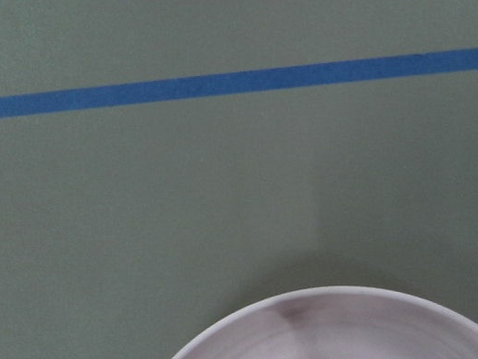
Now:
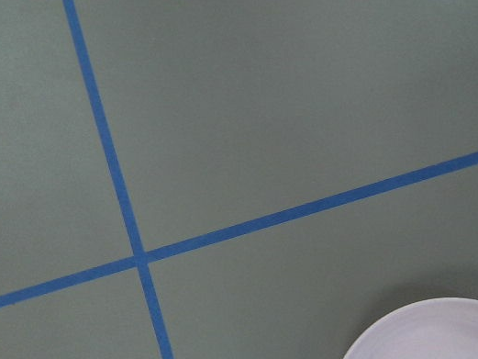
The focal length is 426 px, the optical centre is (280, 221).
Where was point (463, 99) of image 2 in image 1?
out of view
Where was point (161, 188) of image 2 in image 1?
out of view
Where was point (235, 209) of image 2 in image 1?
[51, 65]
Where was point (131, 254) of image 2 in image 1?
out of view
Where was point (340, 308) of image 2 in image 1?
[201, 275]
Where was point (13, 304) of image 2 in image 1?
out of view
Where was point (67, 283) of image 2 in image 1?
out of view
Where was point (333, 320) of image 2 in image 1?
[184, 293]
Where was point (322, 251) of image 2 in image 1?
[189, 168]
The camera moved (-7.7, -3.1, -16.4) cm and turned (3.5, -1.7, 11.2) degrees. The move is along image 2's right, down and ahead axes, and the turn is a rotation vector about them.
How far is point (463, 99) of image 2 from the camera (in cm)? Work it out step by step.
Same point in image 1: out of view, so can't triangulate
Estimated depth ≈ 36.9 cm
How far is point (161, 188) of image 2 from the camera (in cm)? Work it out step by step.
Same point in image 1: out of view, so can't triangulate
Estimated depth ≈ 38.4 cm
